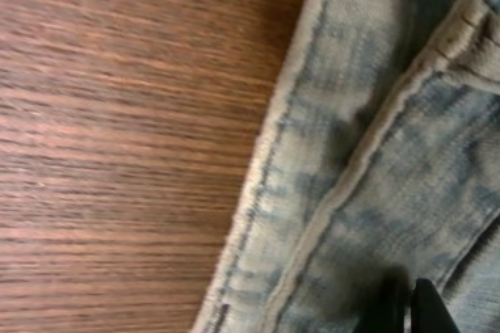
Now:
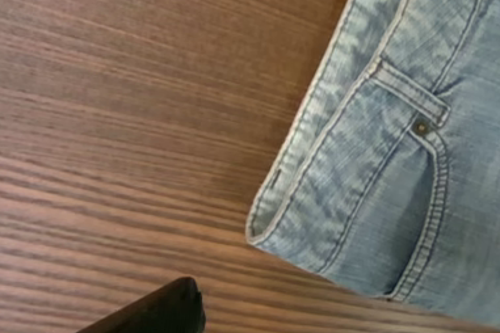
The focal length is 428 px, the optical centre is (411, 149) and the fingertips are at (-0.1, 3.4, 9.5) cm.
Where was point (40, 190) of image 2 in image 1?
out of view
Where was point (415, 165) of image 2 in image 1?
out of view
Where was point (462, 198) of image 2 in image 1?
out of view
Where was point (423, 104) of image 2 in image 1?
out of view
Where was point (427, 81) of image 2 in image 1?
out of view
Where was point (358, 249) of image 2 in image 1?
out of view
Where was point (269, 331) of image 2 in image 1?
out of view
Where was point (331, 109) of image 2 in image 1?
[340, 154]
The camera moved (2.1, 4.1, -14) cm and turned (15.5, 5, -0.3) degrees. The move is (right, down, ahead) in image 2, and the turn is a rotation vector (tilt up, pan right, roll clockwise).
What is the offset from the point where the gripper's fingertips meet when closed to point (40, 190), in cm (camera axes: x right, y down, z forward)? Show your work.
In image 1: out of view, so can't triangulate
Depth by eye ~ 18.2 cm
Right of the camera ~ -16.1 cm
Down from the camera ~ 1.8 cm
From the fingertips = (right, down, depth) - fingertips = (-16.1, 1.8, 18.2) - (-0.1, 3.4, 9.5) = (-16.0, -1.6, 8.7) cm
Between the fingers? no
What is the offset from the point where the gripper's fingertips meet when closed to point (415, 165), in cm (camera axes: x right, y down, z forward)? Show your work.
In image 1: out of view, so can't triangulate
Depth by eye ~ 24.0 cm
Right of the camera = (x - centre x) * depth / focal length = (415 - 411) * 24.0 / 428 = 0.2 cm
Down from the camera = (y - centre y) * depth / focal length = (165 - 149) * 24.0 / 428 = 0.9 cm
From the fingertips = (right, down, depth) - fingertips = (0.2, 0.9, 24.0) - (-0.1, 3.4, 9.5) = (0.3, -2.5, 14.5) cm
Between the fingers? no
